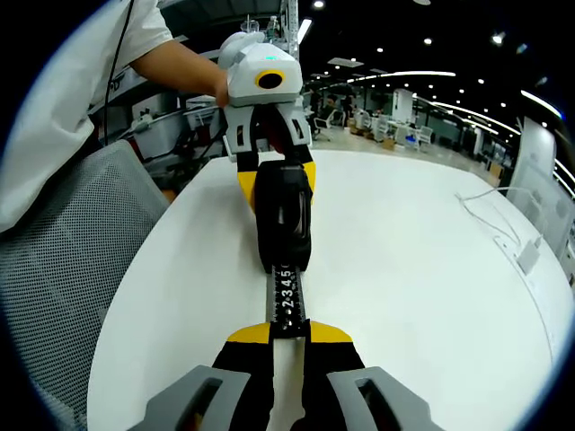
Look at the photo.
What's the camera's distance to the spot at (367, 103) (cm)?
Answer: About 417.2 cm.
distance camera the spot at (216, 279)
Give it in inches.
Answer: About 6.3 in.
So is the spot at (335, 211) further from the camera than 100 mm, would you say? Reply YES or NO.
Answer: YES.
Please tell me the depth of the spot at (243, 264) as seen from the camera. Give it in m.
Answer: About 0.176 m.
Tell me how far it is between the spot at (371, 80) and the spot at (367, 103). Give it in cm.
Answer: About 75.8 cm.
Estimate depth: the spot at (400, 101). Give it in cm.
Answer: About 360.1 cm.
